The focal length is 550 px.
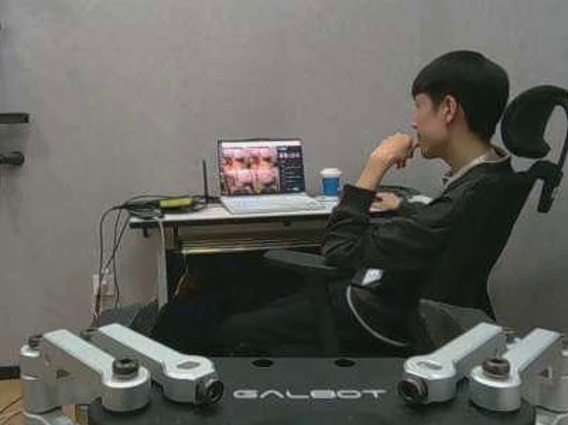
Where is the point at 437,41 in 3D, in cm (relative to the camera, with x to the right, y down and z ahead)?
(63.0, -70.6, 226.4)

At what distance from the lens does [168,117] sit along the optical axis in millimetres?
2287

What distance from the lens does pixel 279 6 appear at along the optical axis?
7.538 feet

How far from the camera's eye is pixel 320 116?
2.394 meters

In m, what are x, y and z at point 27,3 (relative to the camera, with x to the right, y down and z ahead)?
(-1.027, -0.838, 2.127)

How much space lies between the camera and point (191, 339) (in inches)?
72.65

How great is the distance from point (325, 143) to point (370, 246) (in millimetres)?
1230

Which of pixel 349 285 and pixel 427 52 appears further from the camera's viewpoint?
pixel 427 52

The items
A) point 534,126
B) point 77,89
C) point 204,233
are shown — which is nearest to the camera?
point 534,126

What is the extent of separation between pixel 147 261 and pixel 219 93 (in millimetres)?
775

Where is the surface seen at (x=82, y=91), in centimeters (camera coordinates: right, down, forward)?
(-82.5, -49.9, 221.2)

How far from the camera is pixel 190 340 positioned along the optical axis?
1.835 meters

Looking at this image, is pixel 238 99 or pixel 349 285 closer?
pixel 349 285

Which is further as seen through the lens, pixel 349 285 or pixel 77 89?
pixel 77 89

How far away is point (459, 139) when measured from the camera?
126.9cm

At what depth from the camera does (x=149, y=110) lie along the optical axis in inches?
89.32

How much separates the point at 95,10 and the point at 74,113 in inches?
16.87

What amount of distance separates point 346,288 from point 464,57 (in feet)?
2.168

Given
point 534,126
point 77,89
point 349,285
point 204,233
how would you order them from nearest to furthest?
point 534,126, point 349,285, point 204,233, point 77,89

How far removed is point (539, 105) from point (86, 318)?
1.897 m

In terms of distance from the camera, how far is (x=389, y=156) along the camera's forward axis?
4.213 feet

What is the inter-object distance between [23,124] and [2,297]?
2.373ft

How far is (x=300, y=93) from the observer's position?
2.365 m
